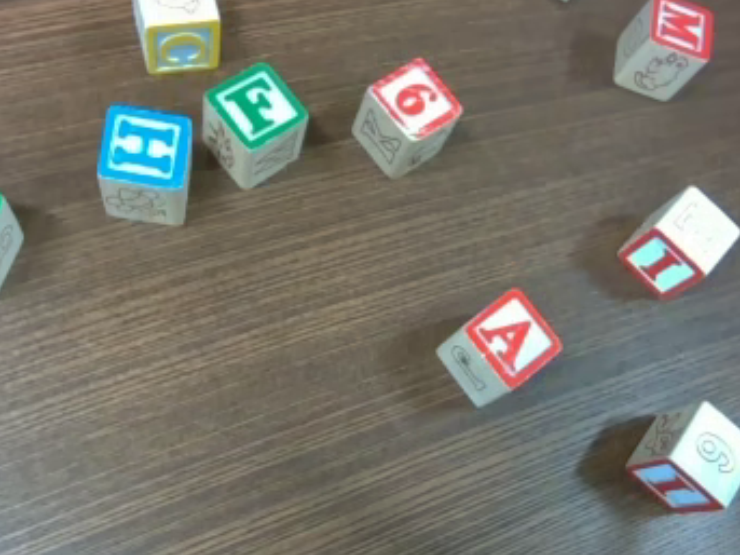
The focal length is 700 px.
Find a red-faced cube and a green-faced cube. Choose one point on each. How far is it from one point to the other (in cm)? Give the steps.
Red-faced cube: pixel (408, 111), depth ≈ 27.2 cm
Green-faced cube: pixel (255, 113), depth ≈ 25.8 cm
Gap across the image ≈ 5.8 cm
Depth gap = 27.2 − 25.8 = 1.4 cm
Total distance = √(gap across the image² + depth gap²) = √(5.8² + 1.4²) = 6.0 cm
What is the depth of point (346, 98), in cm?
30.3
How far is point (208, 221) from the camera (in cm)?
27.6
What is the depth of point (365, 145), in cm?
29.7
